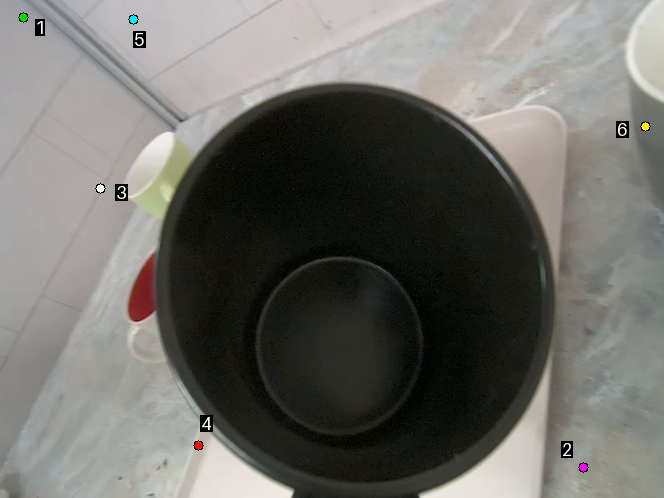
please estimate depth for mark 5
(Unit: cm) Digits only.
68.0
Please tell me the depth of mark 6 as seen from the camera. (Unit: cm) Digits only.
16.6
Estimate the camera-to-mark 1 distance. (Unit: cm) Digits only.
69.7
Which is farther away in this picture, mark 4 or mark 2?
mark 4
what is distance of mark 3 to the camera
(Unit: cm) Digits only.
76.4
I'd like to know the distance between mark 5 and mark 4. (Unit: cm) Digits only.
62.6
